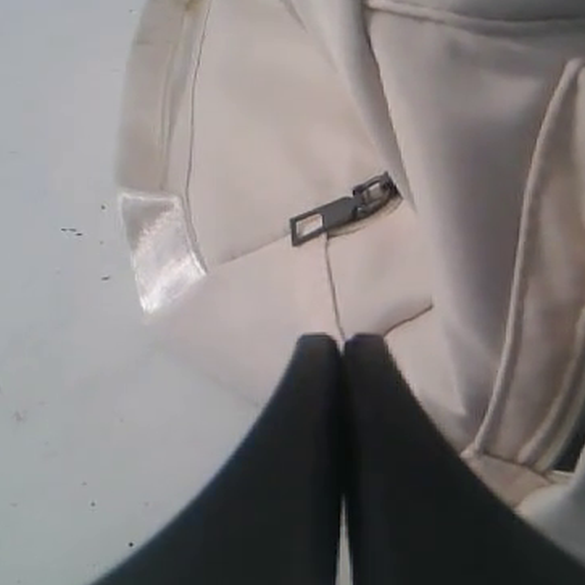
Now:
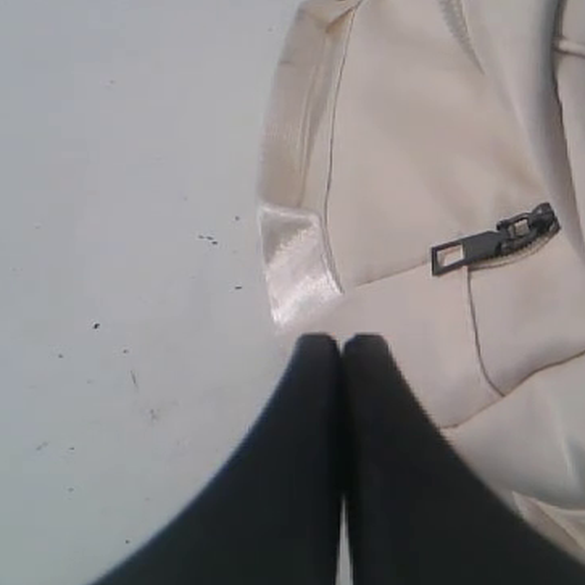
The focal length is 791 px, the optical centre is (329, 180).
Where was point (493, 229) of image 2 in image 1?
[349, 195]
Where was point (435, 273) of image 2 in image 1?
[295, 243]
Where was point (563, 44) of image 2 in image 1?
[371, 1]
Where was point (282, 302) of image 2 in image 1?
[150, 288]
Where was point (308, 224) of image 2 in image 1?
[170, 207]
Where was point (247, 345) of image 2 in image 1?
[117, 336]
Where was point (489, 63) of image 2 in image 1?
[311, 26]
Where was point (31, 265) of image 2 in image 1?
out of view
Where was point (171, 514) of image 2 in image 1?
[41, 517]
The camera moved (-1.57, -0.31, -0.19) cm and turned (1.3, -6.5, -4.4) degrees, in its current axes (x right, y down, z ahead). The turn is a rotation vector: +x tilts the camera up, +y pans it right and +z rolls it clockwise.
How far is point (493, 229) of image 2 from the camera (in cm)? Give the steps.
Same point in image 1: (349, 195)
Lens distortion: small
Corrected for the turn = (349, 195) rotated by (-1.3, 6.5, 4.4) degrees = (437, 218)
Disparity in x = 437 − 493 = -56 px
Pixels from centre = 437 − 329 = 108 px
Depth = (focal length × move right − pixels from centre × move ahead) / disparity = (791 × (-1.57) − 108 × (-0.19)) / (-56) = (-1241.87 − (-20.52)) / (-56) = -1221.35 / (-56) = 21.8 cm
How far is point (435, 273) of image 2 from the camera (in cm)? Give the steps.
Same point in image 1: (295, 243)
Lens distortion: small
Corrected for the turn = (295, 243) rotated by (-1.3, 6.5, 4.4) degrees = (379, 262)
Disparity in x = 379 − 435 = -56 px
Pixels from centre = 379 − 329 = 50 px
Depth = (focal length × move right − pixels from centre × move ahead) / disparity = (791 × (-1.57) − 50 × (-0.19)) / (-56) = (-1241.87 − (-9.5)) / (-56) = -1232.37 / (-56) = 22.0 cm
